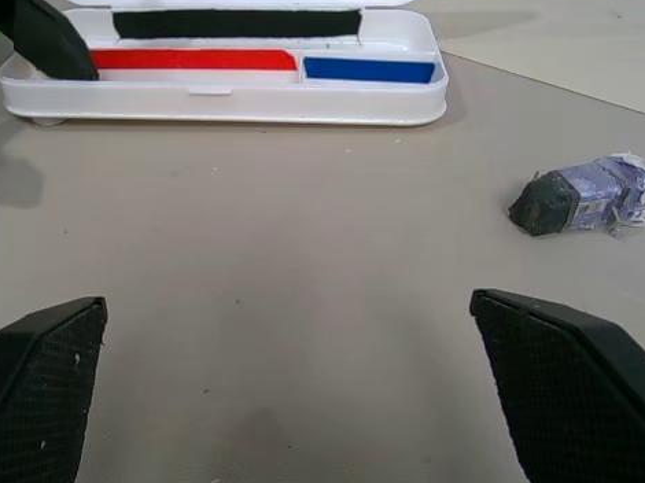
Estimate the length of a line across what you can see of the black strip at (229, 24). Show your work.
Real size ~ 12.4 cm
Edge pixels: (115, 25), (360, 23)
Apparent size = sqrt((360 - 115)**2 + (25 - 23)**2) = 245 px
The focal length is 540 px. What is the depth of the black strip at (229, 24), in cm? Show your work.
Depth = focal length * real size / apparent size = 540 * 12.4 / 245 = 27.3 cm
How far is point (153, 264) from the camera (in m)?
0.178
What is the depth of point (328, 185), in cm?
20.3
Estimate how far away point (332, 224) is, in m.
0.188
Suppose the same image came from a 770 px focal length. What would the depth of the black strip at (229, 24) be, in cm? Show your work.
Depth = focal length * real size / apparent size = 770 * 12.4 / 245 = 39.0 cm
